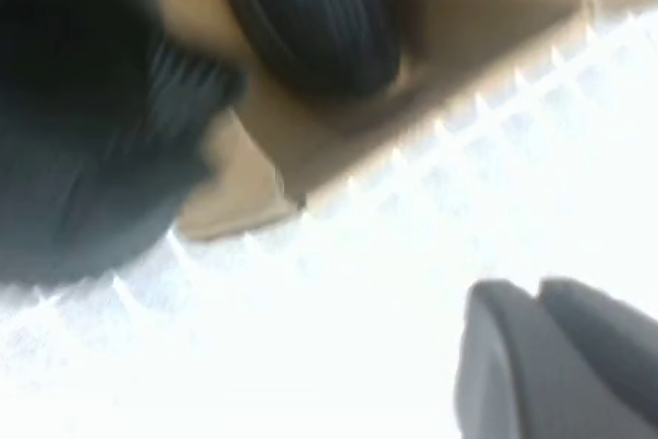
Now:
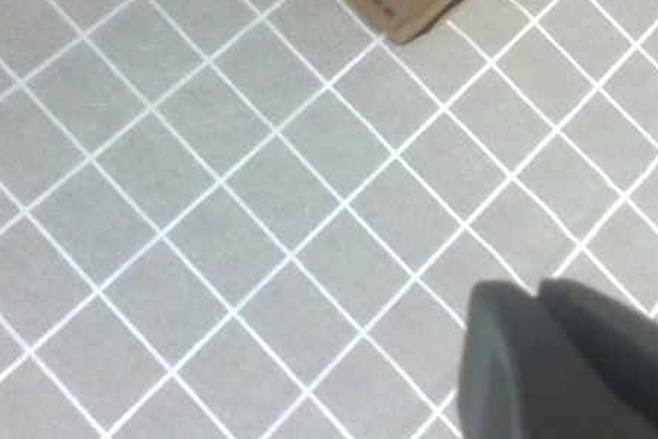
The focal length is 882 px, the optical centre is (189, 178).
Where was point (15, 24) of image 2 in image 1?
out of view
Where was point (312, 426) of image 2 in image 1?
out of view
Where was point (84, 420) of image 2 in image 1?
out of view
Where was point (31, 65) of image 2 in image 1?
out of view
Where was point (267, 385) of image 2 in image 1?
out of view
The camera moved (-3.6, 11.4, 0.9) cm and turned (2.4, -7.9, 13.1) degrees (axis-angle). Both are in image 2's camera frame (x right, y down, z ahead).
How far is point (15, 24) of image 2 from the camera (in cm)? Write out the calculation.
In image 1: out of view, so can't triangulate
Estimated depth ≈ 42.5 cm
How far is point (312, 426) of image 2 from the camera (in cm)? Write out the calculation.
In image 1: out of view, so can't triangulate
Estimated depth ≈ 39.6 cm
